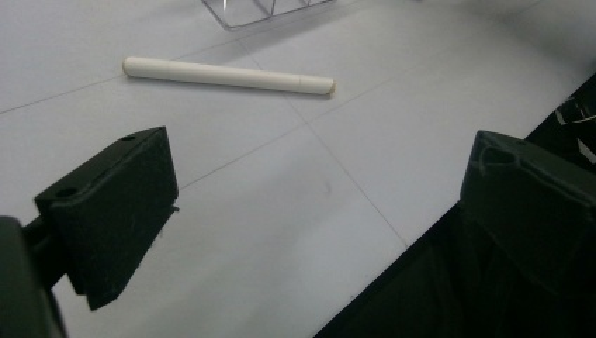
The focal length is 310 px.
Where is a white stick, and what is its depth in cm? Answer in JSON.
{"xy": [225, 76], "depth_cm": 21.2}
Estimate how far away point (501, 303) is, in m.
0.19
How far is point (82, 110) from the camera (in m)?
0.18
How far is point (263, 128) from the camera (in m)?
0.21
